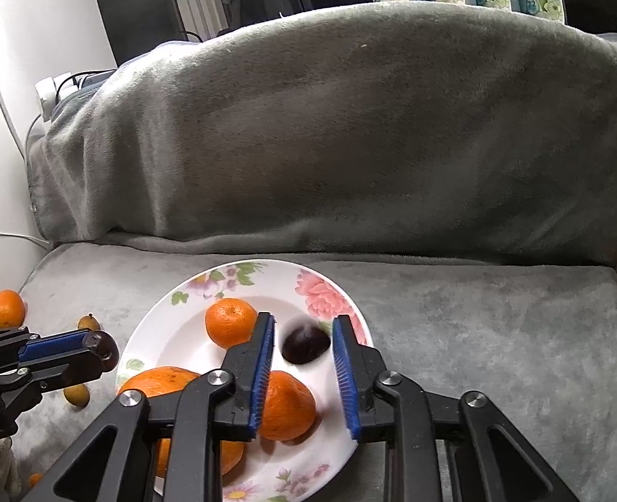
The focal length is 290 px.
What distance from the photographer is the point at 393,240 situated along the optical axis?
0.230 meters

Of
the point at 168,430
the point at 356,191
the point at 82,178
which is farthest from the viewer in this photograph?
the point at 82,178

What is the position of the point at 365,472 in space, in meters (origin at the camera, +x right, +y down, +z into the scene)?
(0.032, 0.120, 0.122)

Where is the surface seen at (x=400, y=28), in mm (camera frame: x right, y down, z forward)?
(53, -126, 123)

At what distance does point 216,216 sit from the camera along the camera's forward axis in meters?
0.267

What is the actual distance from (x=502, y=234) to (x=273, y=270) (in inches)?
7.11

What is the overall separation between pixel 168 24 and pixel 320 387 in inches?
42.40

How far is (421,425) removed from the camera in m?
0.060

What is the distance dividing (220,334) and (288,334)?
4.5 centimetres

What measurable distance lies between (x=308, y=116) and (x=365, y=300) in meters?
0.137

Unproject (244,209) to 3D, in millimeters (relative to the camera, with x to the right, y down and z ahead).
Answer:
(-56, -37, 253)

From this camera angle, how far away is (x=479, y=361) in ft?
0.500

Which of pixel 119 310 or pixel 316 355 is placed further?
pixel 119 310

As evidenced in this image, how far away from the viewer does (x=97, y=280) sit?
11.78 inches

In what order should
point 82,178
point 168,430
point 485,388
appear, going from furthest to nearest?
point 82,178 → point 485,388 → point 168,430

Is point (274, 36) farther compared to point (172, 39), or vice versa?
point (172, 39)

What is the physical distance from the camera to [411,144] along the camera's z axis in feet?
0.563

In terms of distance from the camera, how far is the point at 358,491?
114 millimetres

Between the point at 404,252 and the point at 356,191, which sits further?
the point at 404,252

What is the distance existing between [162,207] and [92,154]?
106 millimetres

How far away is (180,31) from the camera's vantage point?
71.2 cm

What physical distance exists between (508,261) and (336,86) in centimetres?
19.1

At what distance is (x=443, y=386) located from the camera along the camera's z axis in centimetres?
14.9
